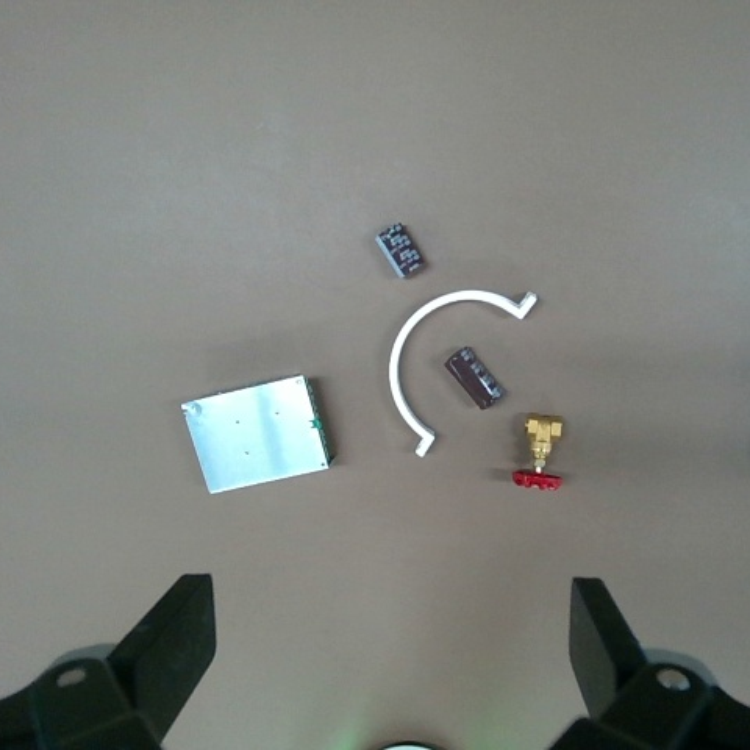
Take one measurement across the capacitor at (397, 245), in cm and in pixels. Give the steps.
Physical span ≈ 5.2 cm
Edge pixels: (386, 227), (415, 273)
Span in pixels = √((415 − 386)² + (273 − 227)²) = 54 px
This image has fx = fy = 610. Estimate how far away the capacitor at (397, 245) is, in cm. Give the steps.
Distance from the camera = focal length × physical span / span in pixels = 610 × 5.2 / 54 = 58.7 cm
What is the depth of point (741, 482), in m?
0.640
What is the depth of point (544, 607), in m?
0.674
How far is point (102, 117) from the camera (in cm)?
59.6
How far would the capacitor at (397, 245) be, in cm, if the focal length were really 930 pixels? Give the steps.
Distance from the camera = focal length × physical span / span in pixels = 930 × 5.2 / 54 = 89.6 cm
